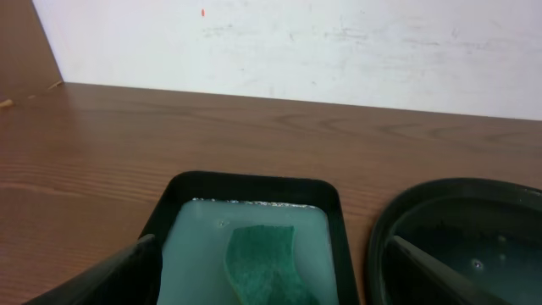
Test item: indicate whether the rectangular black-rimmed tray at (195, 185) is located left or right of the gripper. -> Left, no doubt.
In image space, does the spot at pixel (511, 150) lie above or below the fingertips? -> In the picture, the spot at pixel (511, 150) is above the fingertips.
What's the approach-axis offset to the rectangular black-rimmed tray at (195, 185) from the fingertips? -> Approx. 203 millimetres.
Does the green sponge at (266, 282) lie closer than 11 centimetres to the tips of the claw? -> No.
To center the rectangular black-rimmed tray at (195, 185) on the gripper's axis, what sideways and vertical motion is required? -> The gripper should go 91 millimetres left and 104 millimetres down.
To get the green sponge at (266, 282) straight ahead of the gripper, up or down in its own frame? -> For pointing at the green sponge at (266, 282), the required vertical shift in gripper coordinates is down.
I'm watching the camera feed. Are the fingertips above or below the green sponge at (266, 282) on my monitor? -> In the shot, the fingertips are above the green sponge at (266, 282).
